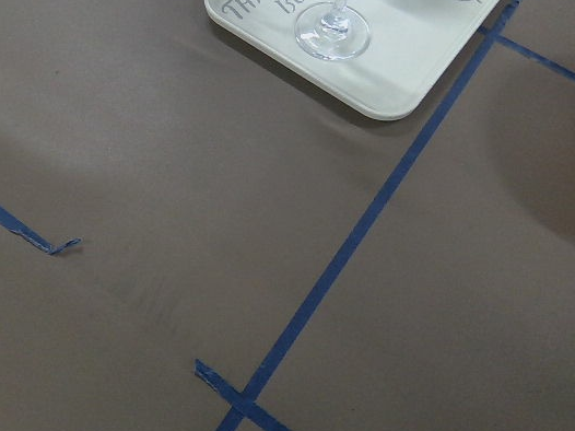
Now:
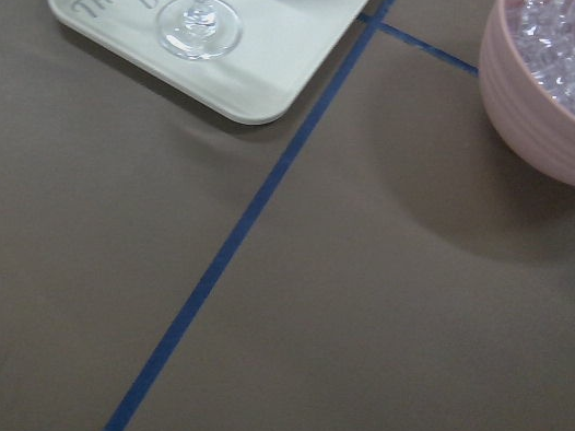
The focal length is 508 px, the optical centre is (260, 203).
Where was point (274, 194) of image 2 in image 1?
[402, 183]
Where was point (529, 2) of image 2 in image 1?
out of view
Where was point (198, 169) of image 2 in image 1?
[333, 156]
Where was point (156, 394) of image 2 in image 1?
[301, 344]
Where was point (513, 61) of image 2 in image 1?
out of view
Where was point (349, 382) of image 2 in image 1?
[470, 352]
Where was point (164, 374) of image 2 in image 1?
[308, 329]
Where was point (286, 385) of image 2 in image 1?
[414, 349]
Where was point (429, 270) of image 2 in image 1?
[544, 262]
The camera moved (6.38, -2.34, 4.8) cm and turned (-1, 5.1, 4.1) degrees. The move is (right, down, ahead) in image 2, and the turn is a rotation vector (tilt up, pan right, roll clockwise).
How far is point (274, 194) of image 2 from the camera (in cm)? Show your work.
Match in image 1: (402, 183)
Lens distortion: small
Corrected for the turn = (402, 183) rotated by (1, -5.1, -4.1) degrees = (352, 166)
Parallax in x = 352 − 274 = 78 px
Pixels from centre = 352 − 260 = 92 px
Depth = (focal length × move right − pixels from centre × move ahead) ÷ parallax = (508 × 6.38 − 92 × 4.8) ÷ 78 = (3241.04 − 441.6) ÷ 78 = 2799.44 ÷ 78 = 35.9 cm
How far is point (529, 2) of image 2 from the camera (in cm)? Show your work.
Match in image 1: out of view, so can't triangulate
Depth ≈ 38.4 cm
